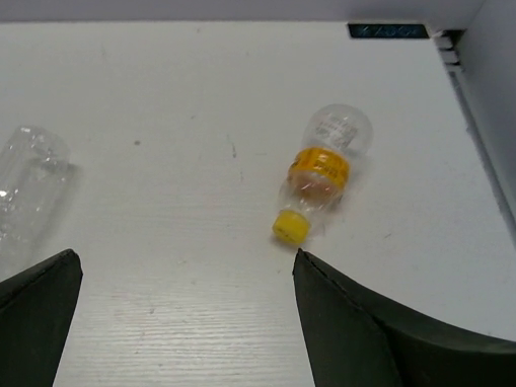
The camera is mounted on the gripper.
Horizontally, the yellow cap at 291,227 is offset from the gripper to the right.
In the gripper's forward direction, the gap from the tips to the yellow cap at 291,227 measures 6 inches.
